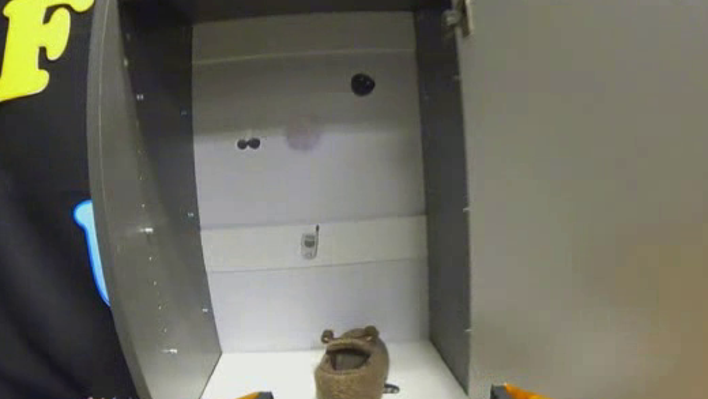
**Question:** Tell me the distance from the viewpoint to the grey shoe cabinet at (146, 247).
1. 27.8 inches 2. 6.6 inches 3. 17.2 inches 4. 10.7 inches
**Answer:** 3

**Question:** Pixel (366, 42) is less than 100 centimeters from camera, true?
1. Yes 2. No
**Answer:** 1

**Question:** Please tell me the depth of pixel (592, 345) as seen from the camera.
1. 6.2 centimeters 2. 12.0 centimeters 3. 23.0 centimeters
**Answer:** 3

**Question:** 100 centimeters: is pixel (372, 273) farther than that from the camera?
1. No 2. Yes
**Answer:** 1

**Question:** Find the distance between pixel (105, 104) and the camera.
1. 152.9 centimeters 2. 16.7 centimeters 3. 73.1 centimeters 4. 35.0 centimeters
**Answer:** 4

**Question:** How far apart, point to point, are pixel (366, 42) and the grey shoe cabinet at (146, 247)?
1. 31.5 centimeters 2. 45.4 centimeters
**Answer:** 2

